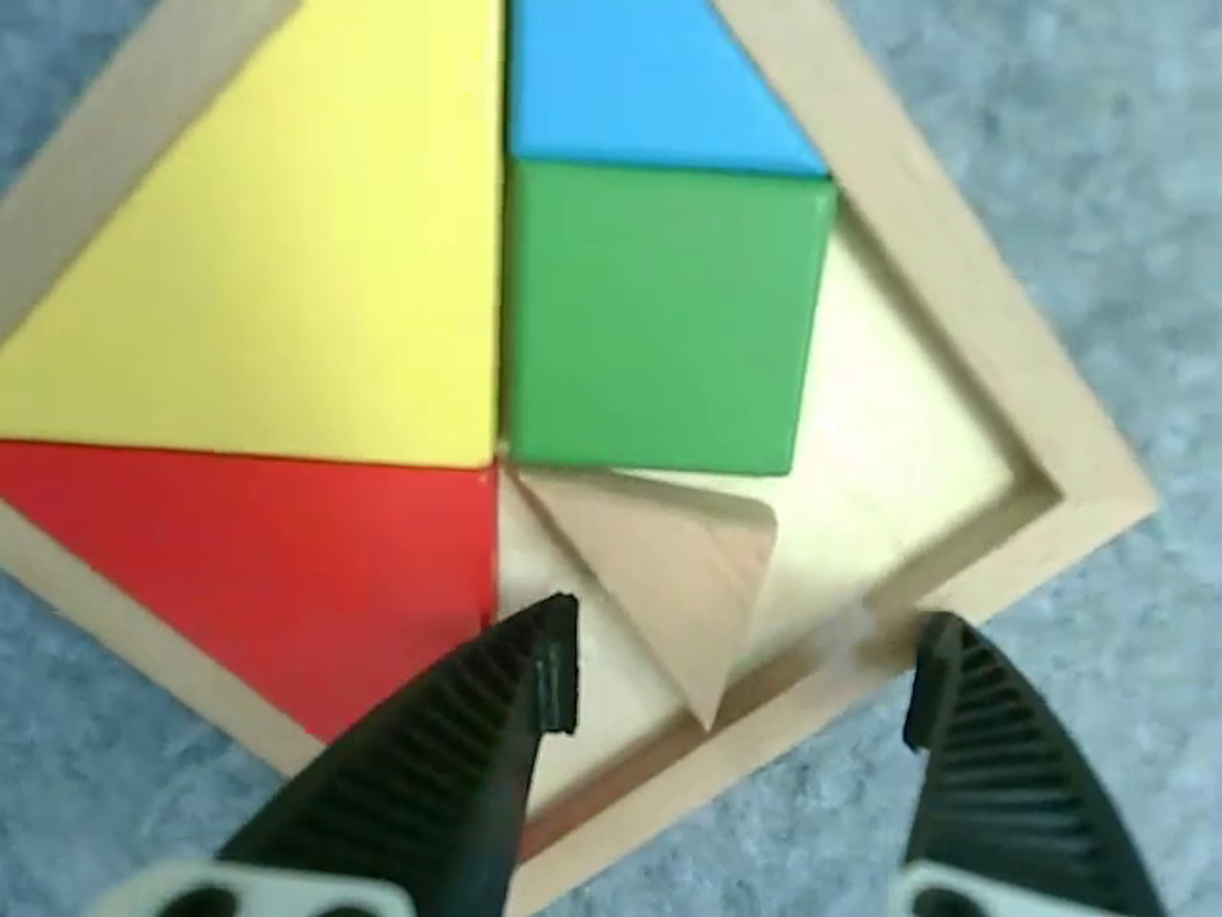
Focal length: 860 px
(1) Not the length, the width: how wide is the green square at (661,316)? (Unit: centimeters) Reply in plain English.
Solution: A gripper closing on the green square at (661,316) needs an opening of about 3.6 cm.
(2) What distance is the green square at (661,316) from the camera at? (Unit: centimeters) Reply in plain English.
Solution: The estimated depth of the green square at (661,316) from the camera is 10.2 cm.
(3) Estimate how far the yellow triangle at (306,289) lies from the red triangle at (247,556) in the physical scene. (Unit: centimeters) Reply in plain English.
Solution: distance from the red triangle at (247,556) to the yellow triangle at (306,289) is roughly 3.9 cm
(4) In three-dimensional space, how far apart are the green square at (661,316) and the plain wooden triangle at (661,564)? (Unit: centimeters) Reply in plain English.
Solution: Measured in 3D, the distance from the green square at (661,316) to the plain wooden triangle at (661,564) is 3.4 cm.
